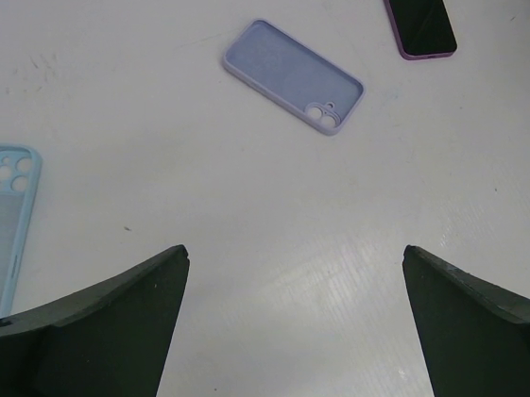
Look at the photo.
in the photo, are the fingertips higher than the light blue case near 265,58 No.
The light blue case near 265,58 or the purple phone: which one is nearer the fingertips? From the fingertips, the nearer of the light blue case near 265,58 and the purple phone is the light blue case.
